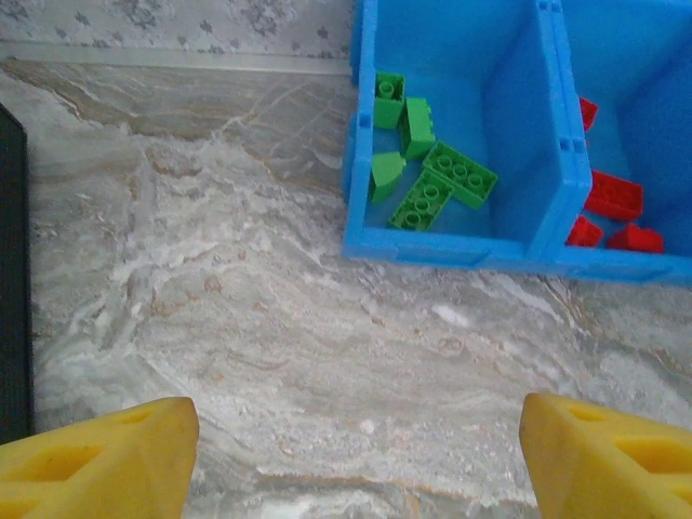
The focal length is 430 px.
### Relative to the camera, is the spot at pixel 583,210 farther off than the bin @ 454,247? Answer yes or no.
yes

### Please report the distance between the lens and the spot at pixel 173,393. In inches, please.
The camera is 12.5 inches from the spot at pixel 173,393.

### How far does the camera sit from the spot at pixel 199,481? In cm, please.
Around 29.9 centimeters.

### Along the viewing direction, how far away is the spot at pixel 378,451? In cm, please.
About 31.9 centimeters from the camera.

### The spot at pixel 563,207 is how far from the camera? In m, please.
I'd say 0.296 meters.

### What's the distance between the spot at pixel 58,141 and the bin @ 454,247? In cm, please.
I get 35.8 centimeters.

